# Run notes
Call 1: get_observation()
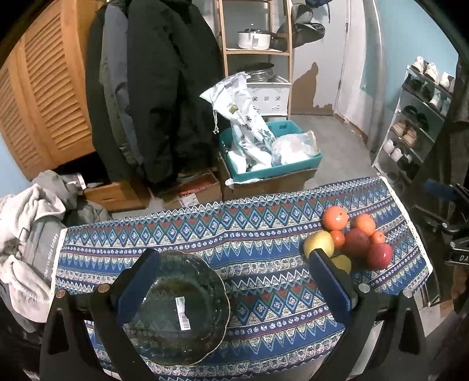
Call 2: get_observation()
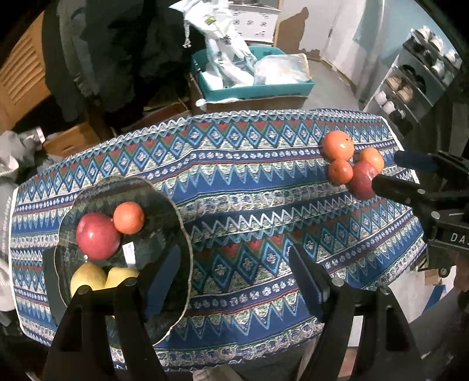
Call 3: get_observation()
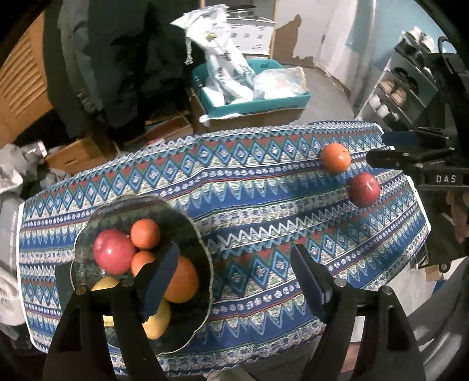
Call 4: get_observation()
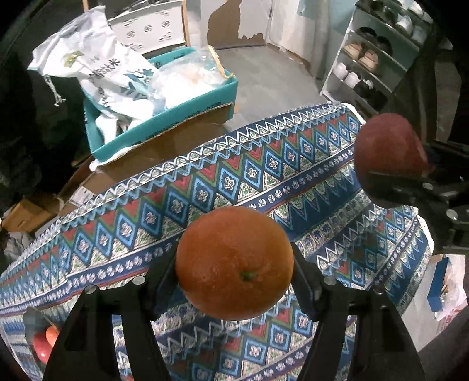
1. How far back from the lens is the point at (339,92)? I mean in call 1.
55.6 inches.
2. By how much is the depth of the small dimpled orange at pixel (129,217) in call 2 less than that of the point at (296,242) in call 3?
2.5 inches.
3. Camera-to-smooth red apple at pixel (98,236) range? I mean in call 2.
7.3 inches.
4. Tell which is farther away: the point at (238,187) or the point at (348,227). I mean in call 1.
The point at (238,187).
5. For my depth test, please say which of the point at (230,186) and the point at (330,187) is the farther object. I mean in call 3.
The point at (330,187).
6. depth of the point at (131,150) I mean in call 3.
25.6 inches.
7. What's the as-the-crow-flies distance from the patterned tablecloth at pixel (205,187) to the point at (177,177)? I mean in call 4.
1.4 inches.
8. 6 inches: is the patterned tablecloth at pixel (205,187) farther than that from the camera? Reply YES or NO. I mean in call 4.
YES.
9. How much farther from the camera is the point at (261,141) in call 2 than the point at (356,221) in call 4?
3.2 inches.
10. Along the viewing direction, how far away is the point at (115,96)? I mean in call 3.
13.4 inches.
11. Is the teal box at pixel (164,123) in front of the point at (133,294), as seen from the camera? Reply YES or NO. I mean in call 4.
NO.
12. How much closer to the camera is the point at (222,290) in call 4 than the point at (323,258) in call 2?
6.8 inches.
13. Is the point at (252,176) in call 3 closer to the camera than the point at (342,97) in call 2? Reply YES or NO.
YES.
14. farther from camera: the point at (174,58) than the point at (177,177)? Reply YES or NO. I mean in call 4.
YES.
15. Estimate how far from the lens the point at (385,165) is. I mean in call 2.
13.4 inches.
